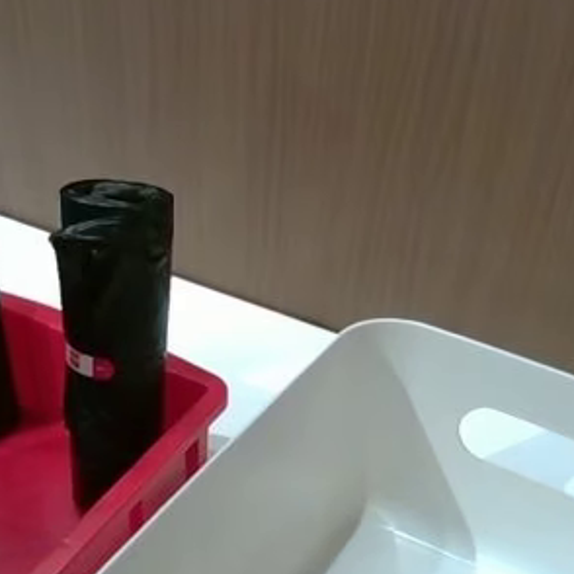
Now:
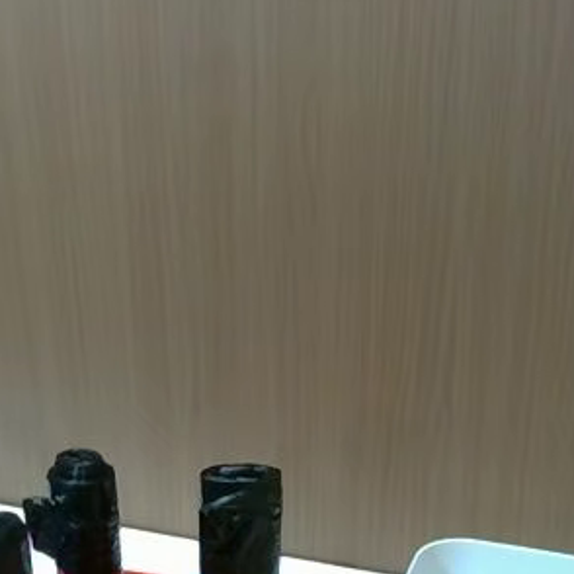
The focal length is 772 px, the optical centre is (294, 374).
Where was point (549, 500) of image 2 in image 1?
[566, 283]
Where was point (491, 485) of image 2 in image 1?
[497, 252]
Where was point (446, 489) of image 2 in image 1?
[441, 249]
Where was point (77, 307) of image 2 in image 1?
out of view
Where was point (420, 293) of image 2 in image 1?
out of view
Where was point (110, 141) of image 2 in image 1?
out of view
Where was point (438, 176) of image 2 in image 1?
out of view
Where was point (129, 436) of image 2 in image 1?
[81, 132]
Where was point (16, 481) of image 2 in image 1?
out of view
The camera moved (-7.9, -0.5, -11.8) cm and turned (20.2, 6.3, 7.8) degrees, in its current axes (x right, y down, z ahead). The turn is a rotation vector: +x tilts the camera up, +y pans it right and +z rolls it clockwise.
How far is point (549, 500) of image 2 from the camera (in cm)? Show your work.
Match in image 1: (566, 283)
Lens distortion: small
Without the rotation = (566, 283) rotated by (-20.2, -6.3, -7.8) degrees = (480, 527)
Parallax in x = 480 − 549 = -69 px
Pixels from centre = 480 − 294 = 186 px
Depth = (focal length × move right − pixels from centre × move ahead) / parallax = (772 × (-7.9) − 186 × (-11.8)) / (-69) = (-6098.8 − (-2194.8)) / (-69) = -3904 / (-69) = 56.6 cm
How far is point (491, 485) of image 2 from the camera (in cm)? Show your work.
Match in image 1: (497, 252)
Lens distortion: small
Without the rotation = (497, 252) rotated by (-20.2, -6.3, -7.8) degrees = (409, 506)
Parallax in x = 409 − 491 = -82 px
Pixels from centre = 409 − 294 = 115 px
Depth = (focal length × move right − pixels from centre × move ahead) / parallax = (772 × (-7.9) − 115 × (-11.8)) / (-82) = (-6098.8 − (-1357)) / (-82) = -4741.8 / (-82) = 57.8 cm
